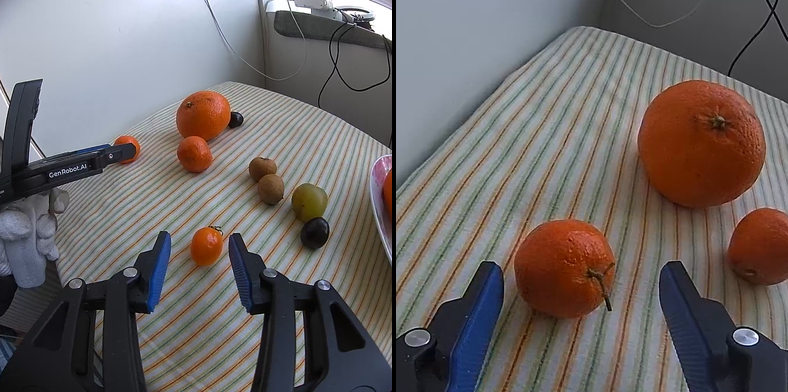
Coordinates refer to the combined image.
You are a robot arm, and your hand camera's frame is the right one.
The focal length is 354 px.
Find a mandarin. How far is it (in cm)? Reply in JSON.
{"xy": [565, 275], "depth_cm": 10.9}
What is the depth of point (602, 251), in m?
0.113
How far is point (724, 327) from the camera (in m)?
0.079
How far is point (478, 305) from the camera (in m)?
0.089
